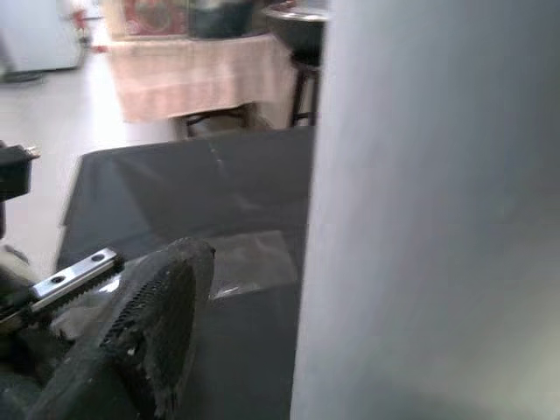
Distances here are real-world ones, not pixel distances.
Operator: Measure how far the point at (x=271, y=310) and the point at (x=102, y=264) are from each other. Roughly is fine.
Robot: 5 inches
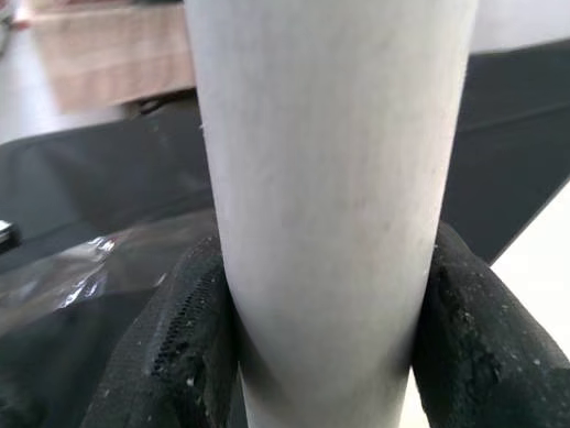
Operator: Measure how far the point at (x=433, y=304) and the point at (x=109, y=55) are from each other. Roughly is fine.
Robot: 43 inches
